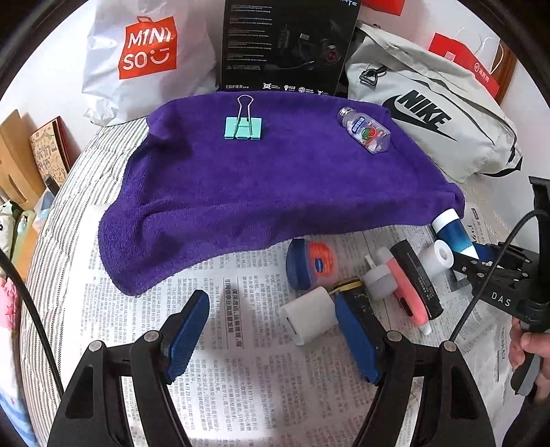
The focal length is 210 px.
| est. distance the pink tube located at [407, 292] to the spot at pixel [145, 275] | 20 cm |
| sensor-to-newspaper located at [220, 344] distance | 12 cm |
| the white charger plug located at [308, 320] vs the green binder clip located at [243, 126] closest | the white charger plug |
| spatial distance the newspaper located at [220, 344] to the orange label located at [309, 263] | 8 cm |
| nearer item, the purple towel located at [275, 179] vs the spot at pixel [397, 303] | the spot at pixel [397, 303] |
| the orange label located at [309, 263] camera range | 14 cm |
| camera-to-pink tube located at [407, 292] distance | 14 cm |
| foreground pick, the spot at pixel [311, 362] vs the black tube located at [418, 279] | the spot at pixel [311, 362] |
